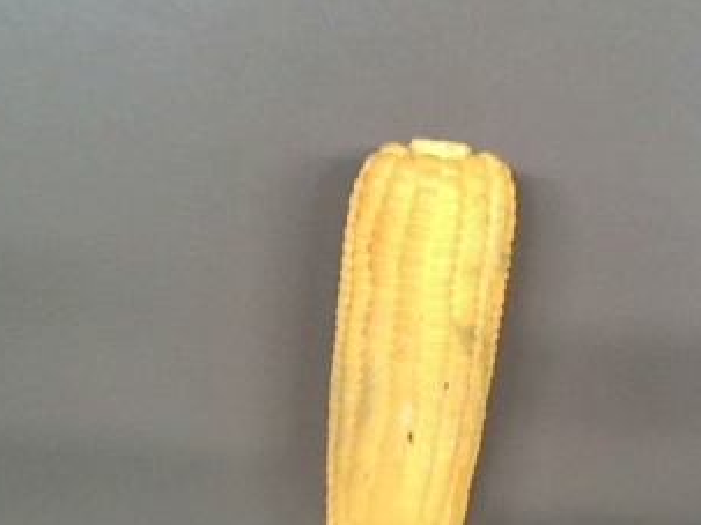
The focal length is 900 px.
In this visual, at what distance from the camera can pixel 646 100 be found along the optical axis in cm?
28.1

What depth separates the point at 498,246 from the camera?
261 millimetres

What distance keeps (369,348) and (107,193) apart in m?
0.106

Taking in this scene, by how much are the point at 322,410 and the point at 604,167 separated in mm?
125

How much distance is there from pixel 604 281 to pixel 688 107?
62 mm

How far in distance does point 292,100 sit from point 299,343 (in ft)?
0.262

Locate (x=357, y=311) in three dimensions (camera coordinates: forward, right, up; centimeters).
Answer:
(26.6, 0.3, -1.4)

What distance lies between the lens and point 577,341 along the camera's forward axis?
0.294 meters

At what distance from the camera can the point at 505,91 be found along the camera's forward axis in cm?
28.6

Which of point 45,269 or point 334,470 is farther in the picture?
point 45,269

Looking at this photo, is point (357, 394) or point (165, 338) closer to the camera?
point (357, 394)

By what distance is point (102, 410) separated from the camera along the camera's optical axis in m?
0.315

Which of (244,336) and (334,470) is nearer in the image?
(334,470)

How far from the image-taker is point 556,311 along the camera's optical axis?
0.962 feet

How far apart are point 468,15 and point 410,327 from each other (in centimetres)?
10.3

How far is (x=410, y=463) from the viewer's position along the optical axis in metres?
0.264

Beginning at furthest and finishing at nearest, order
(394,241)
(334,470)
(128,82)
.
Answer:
1. (128,82)
2. (334,470)
3. (394,241)

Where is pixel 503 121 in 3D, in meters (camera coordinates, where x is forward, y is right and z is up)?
(0.287, 0.050, 0.046)

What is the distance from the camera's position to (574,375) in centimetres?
29.5

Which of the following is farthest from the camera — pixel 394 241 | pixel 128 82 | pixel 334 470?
pixel 128 82

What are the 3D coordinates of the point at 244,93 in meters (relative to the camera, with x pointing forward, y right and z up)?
(0.296, -0.033, 0.054)

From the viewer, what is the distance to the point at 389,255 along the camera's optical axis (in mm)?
258

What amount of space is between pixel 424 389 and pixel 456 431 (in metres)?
0.018
